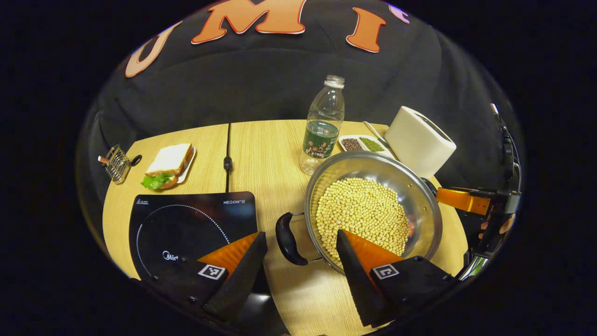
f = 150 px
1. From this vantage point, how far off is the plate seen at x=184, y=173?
Around 0.267 metres.
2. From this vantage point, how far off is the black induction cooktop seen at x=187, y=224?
Around 0.164 metres.
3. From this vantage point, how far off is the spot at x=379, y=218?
Around 0.235 metres.
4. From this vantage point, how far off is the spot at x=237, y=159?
Around 0.333 metres.
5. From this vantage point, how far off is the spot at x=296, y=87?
Around 0.436 metres.
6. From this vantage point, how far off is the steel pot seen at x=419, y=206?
Around 0.221 metres.
